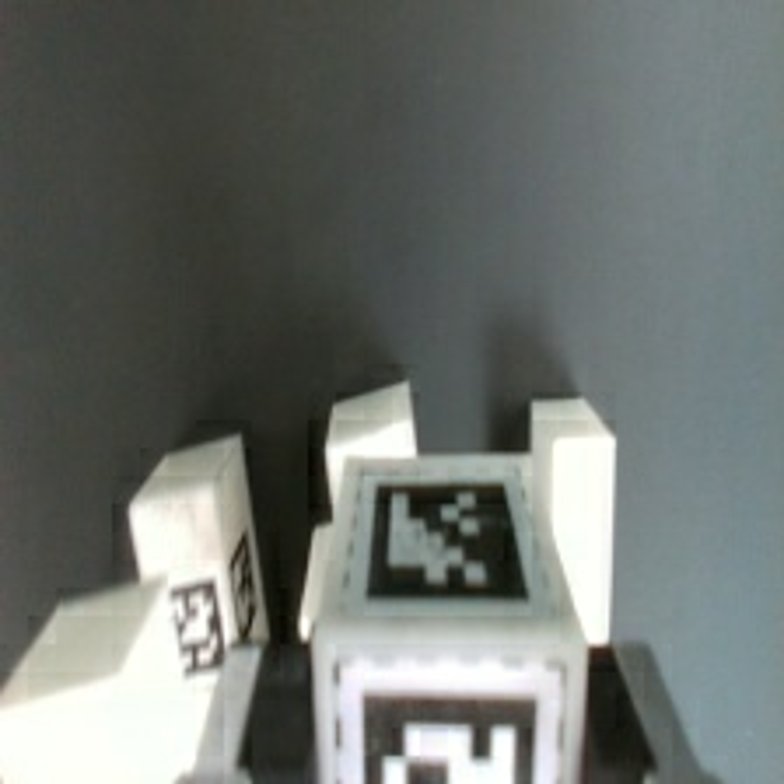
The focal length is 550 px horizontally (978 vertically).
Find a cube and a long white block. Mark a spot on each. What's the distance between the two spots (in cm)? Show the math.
Cube: pixel (190, 523), depth ≈ 19.0 cm
Long white block: pixel (572, 449), depth ≈ 19.1 cm
Gap across the image ≈ 13.2 cm
Depth gap = 19.1 − 19.0 = 0.1 cm
Total distance = √(gap across the image² + depth gap²) = √(13.2² + 0.1²) = 13.2 cm
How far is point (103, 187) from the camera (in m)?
0.203
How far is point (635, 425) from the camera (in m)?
0.222
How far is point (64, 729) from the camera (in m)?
0.127
